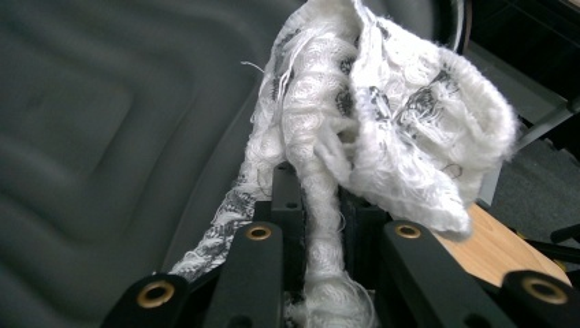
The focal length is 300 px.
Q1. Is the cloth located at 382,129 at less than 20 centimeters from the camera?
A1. yes

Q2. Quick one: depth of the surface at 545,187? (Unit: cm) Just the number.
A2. 153.0

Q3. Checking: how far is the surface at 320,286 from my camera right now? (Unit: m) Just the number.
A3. 0.079

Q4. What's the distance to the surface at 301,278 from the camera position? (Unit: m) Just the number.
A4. 0.080

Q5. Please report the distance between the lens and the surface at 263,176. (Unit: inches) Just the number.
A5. 4.4

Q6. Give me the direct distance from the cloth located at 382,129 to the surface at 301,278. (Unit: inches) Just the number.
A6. 1.9

